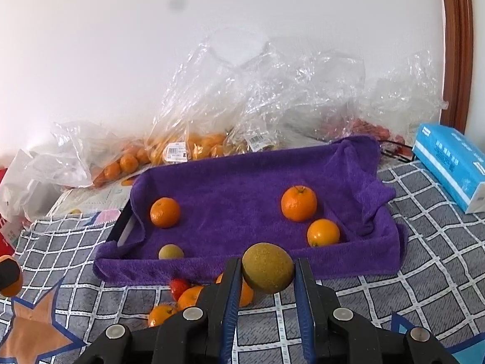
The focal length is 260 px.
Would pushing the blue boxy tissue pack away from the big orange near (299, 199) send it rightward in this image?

yes

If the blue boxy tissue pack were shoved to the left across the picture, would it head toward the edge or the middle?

the middle

